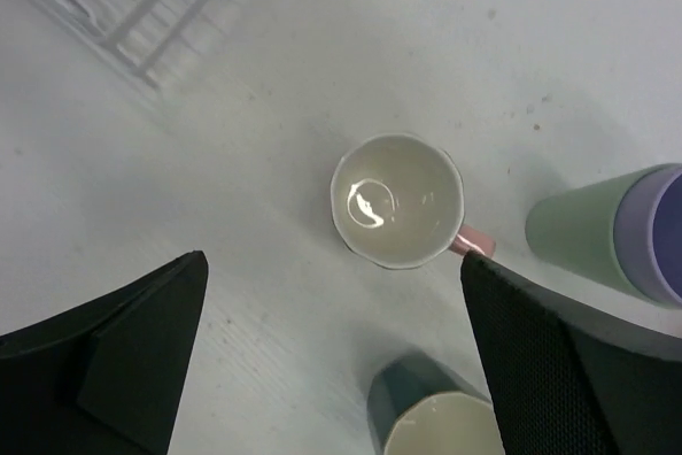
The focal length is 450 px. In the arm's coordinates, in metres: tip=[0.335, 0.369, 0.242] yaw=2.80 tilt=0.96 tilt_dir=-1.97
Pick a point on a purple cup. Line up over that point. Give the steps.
Purple cup: at (668, 255)
Going straight down, the gripper lands at: (313, 242)
Offset right in the picture ≈ 0.210 m
Offset up in the picture ≈ -0.006 m
Picture right, in the arm's axes = (cos(yaw), sin(yaw)) = (cos(2.80), sin(2.80)) = (-0.942, 0.335)
Picture up, in the arm's axes = (-sin(yaw), cos(yaw)) = (-0.335, -0.942)
Move = offset right * picture right + offset up * picture up = 0.210 * (-0.942, 0.335) + (-0.006) * (-0.335, -0.942) = (-0.196, 0.076) m
Goal = tip + move = (0.335, 0.369) + (-0.196, 0.076) = (0.139, 0.445) m
Distance to move = sqrt((-0.196)^2 + 0.076^2) = 0.210 m
Lined up before the move (within 0.02 m)? 0.210 >= 0.02, so no
